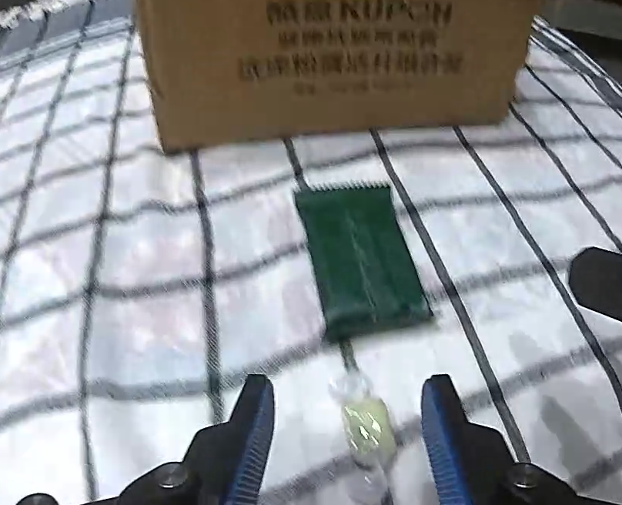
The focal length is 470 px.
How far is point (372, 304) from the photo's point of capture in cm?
20.2

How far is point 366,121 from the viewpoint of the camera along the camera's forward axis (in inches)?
11.47

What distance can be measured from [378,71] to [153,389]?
0.683 ft

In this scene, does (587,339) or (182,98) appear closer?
(587,339)

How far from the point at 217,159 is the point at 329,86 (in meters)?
0.08

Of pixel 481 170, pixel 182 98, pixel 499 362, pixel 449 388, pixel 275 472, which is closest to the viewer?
pixel 449 388

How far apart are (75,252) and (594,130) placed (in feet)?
1.23

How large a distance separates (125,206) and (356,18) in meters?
0.16

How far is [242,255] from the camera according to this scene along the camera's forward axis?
0.762 feet

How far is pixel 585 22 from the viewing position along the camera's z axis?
6.093 feet

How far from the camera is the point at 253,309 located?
0.693 feet

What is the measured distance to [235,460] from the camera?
0.09 meters

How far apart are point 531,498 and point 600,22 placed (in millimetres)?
2574

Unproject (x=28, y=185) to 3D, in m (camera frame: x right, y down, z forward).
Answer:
(-0.186, -0.045, 0.268)

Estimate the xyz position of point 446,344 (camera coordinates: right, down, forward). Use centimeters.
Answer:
(6.0, 4.1, 20.0)

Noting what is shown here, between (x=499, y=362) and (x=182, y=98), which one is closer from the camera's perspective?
(x=499, y=362)

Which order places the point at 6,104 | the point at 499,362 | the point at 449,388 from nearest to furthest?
the point at 449,388
the point at 499,362
the point at 6,104

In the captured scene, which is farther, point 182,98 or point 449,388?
point 182,98

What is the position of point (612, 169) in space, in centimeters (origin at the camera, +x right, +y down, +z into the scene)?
(21.6, -6.2, 28.8)

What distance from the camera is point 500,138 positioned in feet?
1.00

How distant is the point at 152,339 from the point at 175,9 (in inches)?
6.27

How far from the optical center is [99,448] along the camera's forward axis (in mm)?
164

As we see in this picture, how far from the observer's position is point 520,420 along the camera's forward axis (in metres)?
0.18
